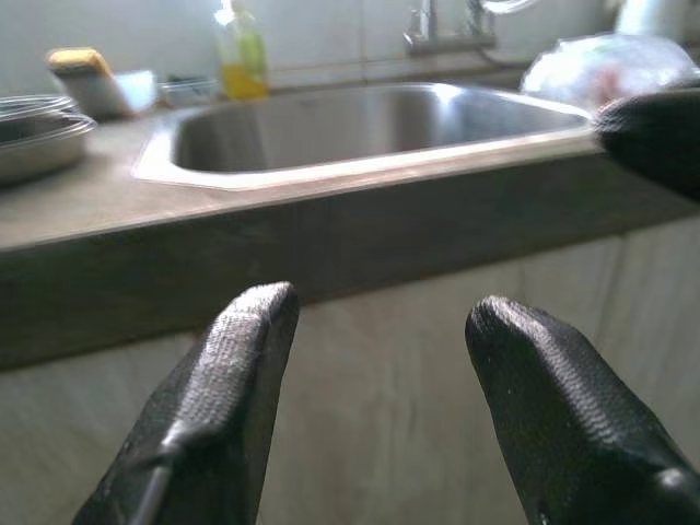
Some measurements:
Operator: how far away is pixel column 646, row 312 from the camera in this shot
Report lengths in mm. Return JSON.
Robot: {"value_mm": 462}
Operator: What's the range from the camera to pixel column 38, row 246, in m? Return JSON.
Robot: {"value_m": 0.245}
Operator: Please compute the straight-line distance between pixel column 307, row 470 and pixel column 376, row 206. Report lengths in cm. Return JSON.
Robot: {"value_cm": 28.1}
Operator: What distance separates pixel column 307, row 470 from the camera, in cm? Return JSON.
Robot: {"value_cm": 42.9}
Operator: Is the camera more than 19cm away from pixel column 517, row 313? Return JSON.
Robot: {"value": false}
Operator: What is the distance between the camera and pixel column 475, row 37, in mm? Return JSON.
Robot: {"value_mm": 733}
